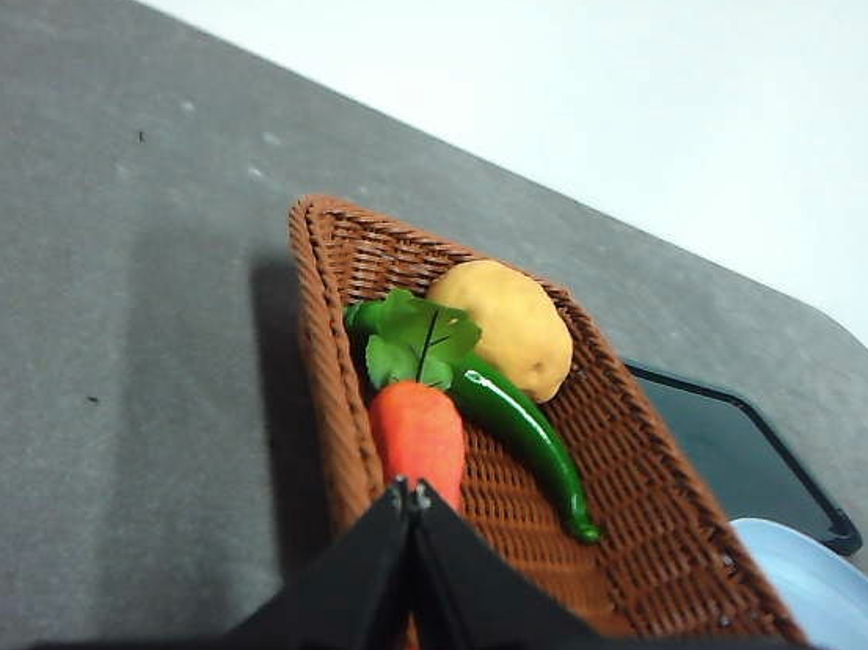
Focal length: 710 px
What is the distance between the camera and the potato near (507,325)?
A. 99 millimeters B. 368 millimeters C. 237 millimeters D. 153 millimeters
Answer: B. 368 millimeters
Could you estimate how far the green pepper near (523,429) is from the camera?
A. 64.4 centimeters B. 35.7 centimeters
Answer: B. 35.7 centimeters
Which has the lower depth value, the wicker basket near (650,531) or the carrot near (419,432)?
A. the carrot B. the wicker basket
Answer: A. the carrot
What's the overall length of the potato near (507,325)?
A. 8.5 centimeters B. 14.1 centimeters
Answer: A. 8.5 centimeters
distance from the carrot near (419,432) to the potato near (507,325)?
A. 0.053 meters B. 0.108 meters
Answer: B. 0.108 meters
